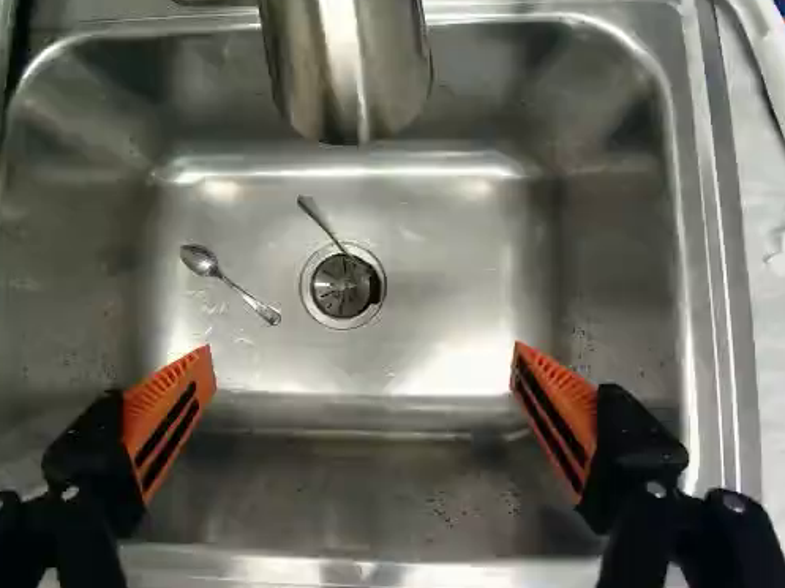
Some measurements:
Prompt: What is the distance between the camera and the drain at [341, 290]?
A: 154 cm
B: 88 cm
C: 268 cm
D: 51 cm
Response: D

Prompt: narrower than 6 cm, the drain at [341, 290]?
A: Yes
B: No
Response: B

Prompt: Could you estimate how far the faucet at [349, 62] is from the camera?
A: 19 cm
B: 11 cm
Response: B

